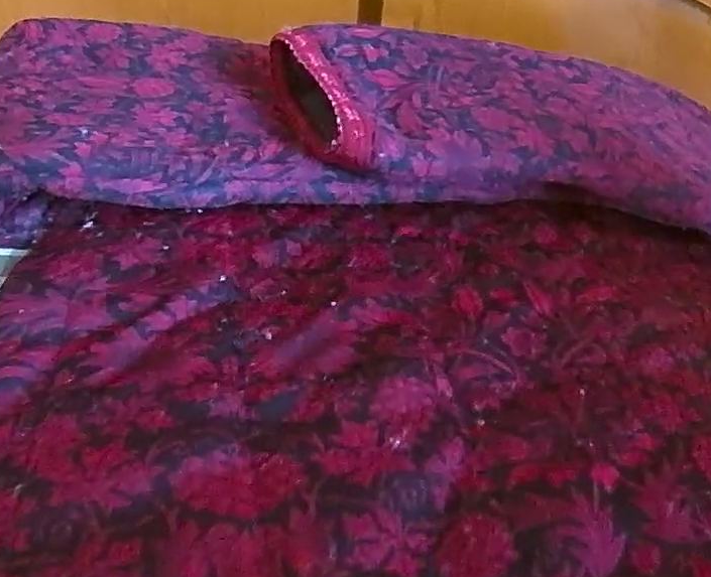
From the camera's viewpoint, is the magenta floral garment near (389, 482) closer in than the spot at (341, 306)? Yes.
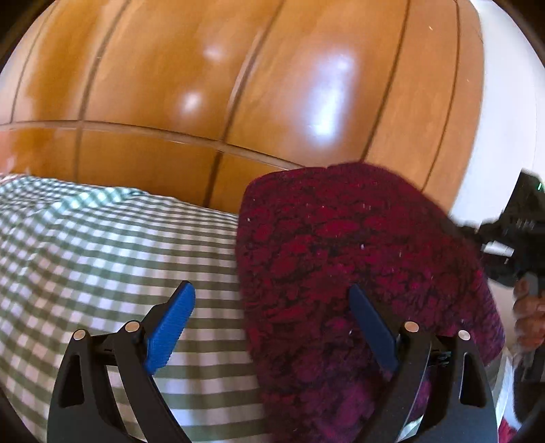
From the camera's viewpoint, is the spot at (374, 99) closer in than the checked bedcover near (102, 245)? No.
